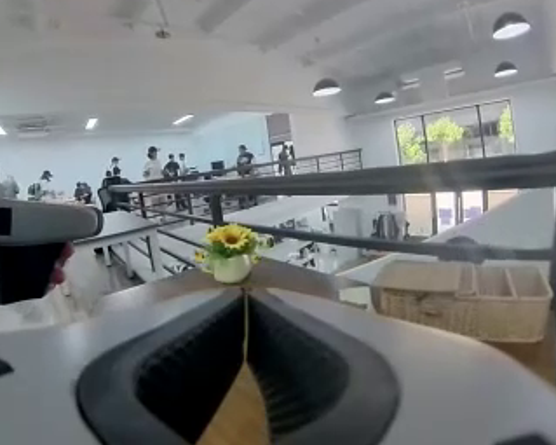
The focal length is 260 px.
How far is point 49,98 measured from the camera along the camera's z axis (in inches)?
98.55

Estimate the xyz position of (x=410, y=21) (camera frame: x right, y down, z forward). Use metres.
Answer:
(2.715, -3.680, 3.920)

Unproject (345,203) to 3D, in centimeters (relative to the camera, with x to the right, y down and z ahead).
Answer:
(202.8, -53.4, 782.8)

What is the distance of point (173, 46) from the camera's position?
3587 mm

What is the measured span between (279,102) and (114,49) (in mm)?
3460

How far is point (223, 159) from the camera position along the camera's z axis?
561.3cm

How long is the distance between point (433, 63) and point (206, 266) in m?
6.388

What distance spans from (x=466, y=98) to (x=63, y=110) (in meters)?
7.360

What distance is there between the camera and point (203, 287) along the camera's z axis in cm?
80.9

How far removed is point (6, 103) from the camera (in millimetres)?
2101

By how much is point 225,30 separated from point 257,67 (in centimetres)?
105.9

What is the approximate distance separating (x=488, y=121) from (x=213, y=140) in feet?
19.347

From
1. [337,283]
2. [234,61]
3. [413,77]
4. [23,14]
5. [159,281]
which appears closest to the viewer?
[337,283]

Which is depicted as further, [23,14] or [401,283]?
[23,14]

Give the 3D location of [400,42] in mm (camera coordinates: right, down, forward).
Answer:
(2807, -3743, 4679)

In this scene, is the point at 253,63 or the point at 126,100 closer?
the point at 126,100

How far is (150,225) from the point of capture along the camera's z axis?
1724 mm

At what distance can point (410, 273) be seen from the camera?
0.510 meters

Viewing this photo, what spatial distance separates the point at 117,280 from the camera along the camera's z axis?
260.1 cm

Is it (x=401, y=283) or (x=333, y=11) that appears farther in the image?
(x=333, y=11)

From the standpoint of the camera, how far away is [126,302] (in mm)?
733

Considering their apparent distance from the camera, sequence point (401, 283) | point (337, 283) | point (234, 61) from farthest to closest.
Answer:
point (234, 61), point (337, 283), point (401, 283)

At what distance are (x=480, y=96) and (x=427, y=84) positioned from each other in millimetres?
1166
